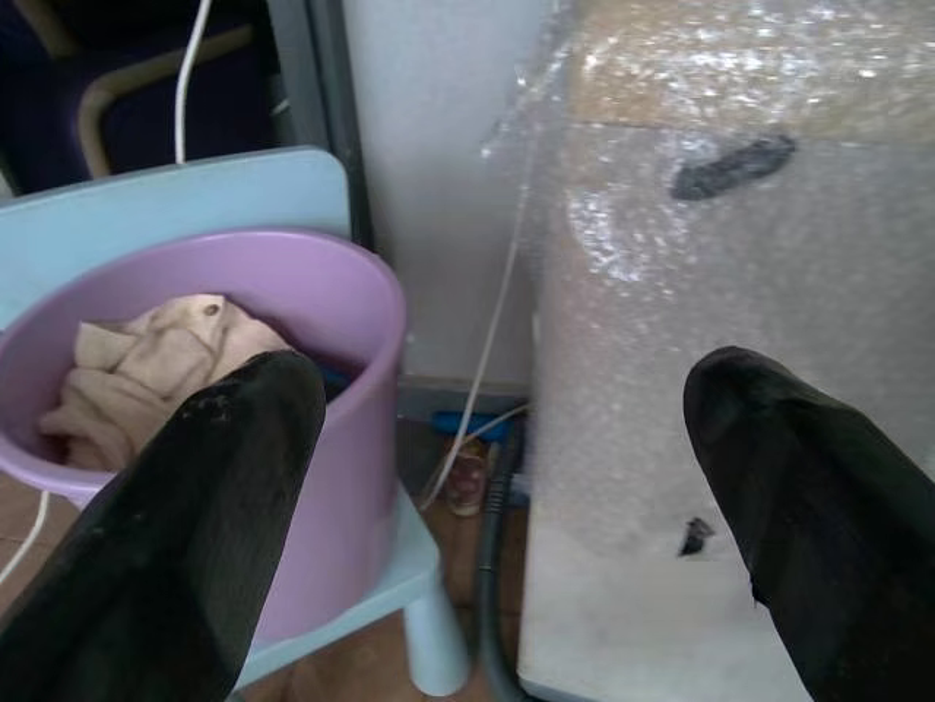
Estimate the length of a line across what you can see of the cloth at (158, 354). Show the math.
Real span ≈ 20.1 cm
Opposite edges: (47, 435), (229, 303)
Span in the image = √((229 − 47)² + (435 − 303)²) = 225 px
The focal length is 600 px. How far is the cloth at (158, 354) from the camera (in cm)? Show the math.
Distance from the camera = focal length × real span ÷ span in the image = 600 × 20.1 ÷ 225 = 53.6 cm
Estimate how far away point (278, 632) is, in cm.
60.4
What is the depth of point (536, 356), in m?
0.395
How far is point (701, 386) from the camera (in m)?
0.097
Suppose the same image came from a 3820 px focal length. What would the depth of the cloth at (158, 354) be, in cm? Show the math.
Distance from the camera = focal length × real span ÷ span in the image = 3820 × 20.1 ÷ 225 = 341.3 cm
